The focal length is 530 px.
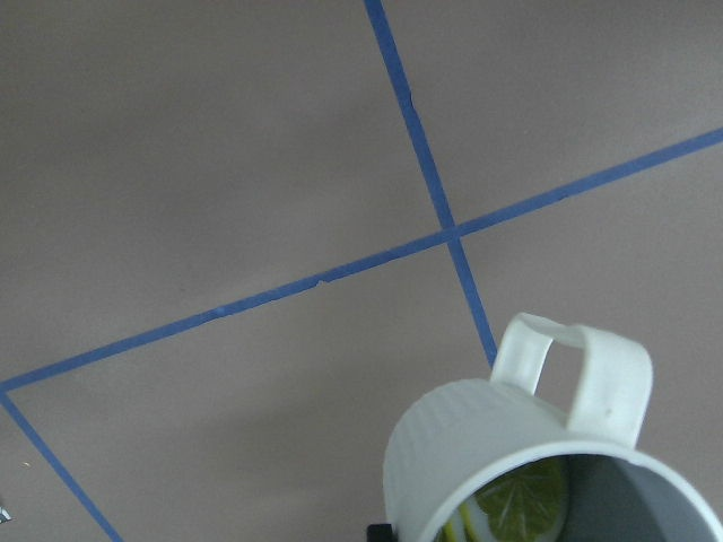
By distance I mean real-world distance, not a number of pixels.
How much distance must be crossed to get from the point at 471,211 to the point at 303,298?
5.53 inches

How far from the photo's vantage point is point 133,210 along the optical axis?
1.224ft

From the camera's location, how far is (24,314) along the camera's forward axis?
406mm

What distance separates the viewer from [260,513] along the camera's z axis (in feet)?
1.600

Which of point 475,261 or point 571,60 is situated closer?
point 571,60

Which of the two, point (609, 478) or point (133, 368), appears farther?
point (133, 368)

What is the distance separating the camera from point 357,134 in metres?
0.352

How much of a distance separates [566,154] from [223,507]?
16.53 inches

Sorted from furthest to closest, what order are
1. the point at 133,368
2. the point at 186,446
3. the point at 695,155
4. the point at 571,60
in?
the point at 186,446
the point at 133,368
the point at 695,155
the point at 571,60

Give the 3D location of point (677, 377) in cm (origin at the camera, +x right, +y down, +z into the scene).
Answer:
(25.7, 8.5, 42.8)

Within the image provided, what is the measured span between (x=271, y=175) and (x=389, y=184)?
8.1 cm

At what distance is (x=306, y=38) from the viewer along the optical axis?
329 millimetres

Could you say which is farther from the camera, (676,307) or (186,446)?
(186,446)

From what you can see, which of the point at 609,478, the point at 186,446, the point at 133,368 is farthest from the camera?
the point at 186,446

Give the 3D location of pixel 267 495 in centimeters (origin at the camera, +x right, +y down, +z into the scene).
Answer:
(-8.6, 20.2, 47.9)

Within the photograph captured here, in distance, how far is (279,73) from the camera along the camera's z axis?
337 millimetres

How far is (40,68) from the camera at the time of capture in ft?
1.103

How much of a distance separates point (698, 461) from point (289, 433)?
14.20 inches

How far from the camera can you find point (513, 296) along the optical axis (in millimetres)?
399

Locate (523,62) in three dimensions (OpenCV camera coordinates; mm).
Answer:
(103, -135, 334)

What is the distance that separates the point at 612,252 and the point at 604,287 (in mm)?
28

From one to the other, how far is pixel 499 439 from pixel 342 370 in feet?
0.893

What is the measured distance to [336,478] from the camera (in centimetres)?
47.0
